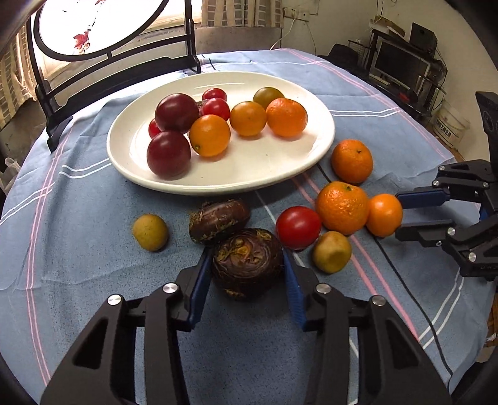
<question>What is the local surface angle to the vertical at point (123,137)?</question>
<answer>39°.</answer>
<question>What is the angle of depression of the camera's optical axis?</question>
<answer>55°.</answer>
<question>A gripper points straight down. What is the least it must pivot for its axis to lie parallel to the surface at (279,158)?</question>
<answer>86°.</answer>
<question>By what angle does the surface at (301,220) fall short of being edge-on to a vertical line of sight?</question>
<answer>80°.</answer>
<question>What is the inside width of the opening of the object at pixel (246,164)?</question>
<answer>9.6 inches.</answer>
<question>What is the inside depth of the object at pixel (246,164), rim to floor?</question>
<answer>1.1 inches.</answer>
